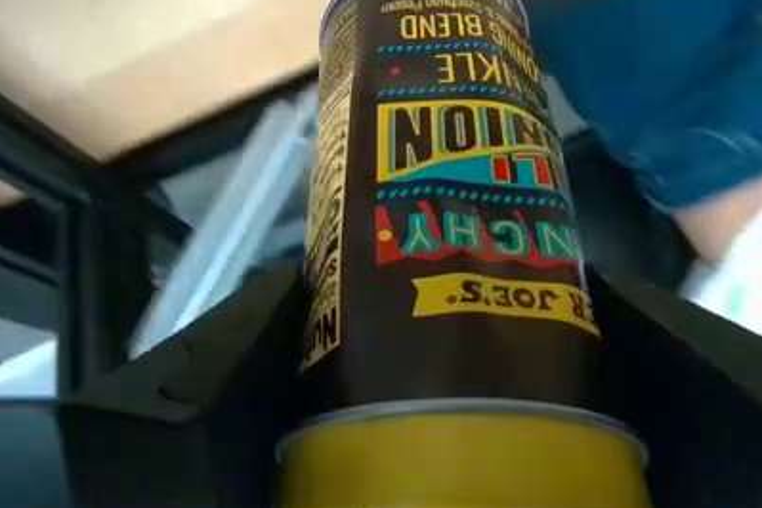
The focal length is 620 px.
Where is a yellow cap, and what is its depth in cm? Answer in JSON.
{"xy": [413, 465], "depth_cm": 6.4}
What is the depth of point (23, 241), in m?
0.290
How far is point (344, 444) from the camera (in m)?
0.069
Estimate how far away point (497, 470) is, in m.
0.063
